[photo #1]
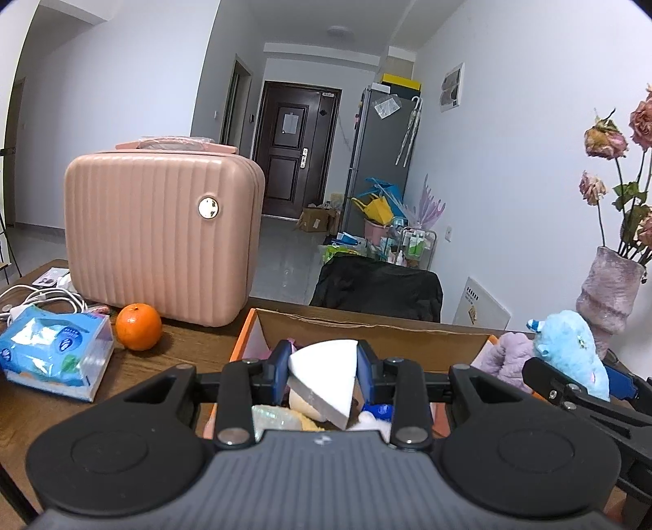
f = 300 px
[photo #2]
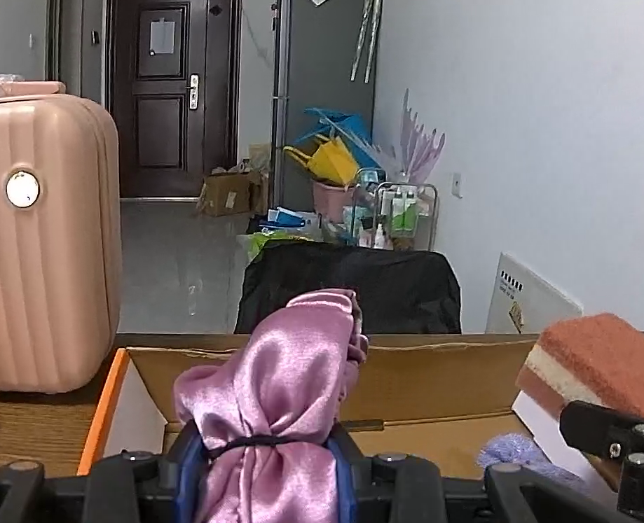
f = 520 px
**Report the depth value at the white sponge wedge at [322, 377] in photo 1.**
About 12.8 centimetres

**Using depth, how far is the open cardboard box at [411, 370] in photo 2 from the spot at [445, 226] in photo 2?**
About 160.8 centimetres

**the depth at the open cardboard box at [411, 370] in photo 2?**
About 37.5 centimetres

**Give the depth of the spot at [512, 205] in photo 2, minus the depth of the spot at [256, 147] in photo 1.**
-279.6 centimetres

